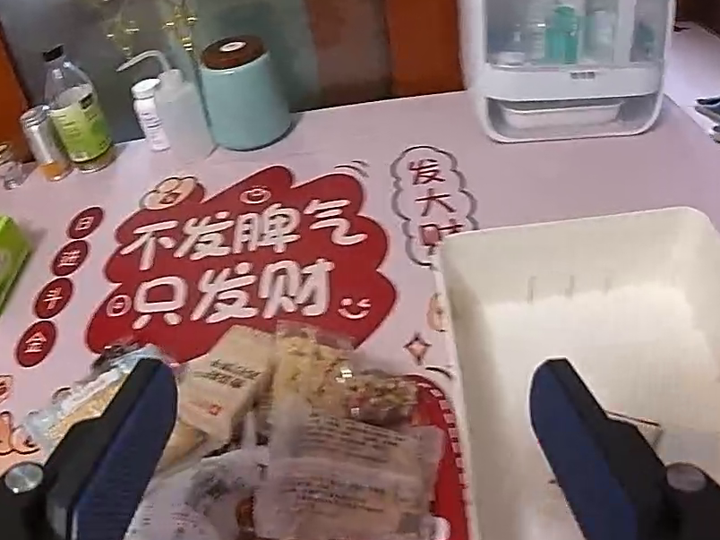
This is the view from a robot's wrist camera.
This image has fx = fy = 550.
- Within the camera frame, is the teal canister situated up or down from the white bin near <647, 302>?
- Up
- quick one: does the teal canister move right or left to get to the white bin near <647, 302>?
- Right
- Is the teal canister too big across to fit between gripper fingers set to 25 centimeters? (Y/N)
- N
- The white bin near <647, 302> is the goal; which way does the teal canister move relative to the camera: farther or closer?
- Closer
